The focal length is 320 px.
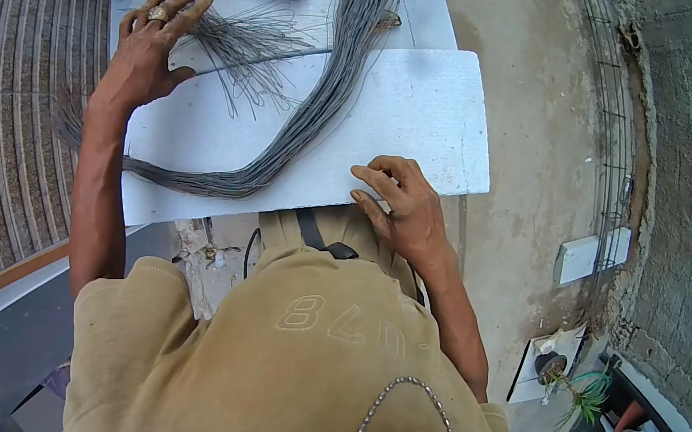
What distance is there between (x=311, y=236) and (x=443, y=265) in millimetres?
175

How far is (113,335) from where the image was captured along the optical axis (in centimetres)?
16.4

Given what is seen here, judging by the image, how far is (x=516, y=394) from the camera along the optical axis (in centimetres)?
161.0

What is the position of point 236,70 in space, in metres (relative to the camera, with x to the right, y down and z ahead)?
(-0.135, -0.187, 0.355)

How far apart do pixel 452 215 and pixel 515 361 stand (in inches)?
41.30

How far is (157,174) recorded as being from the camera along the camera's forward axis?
0.35 meters

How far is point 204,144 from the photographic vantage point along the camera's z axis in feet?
1.23

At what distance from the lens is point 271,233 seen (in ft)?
1.47

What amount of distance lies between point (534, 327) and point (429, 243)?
162.4 centimetres

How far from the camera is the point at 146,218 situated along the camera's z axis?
405 millimetres

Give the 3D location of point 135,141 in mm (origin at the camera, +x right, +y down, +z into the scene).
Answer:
(-302, -111, 375)

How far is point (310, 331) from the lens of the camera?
0.690 ft

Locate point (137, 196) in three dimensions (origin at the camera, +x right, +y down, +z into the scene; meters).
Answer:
(-0.305, -0.031, 0.391)

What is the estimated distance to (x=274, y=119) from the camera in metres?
0.37

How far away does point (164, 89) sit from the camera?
269 millimetres

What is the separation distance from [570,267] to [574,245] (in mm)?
119

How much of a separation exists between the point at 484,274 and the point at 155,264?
4.783 ft
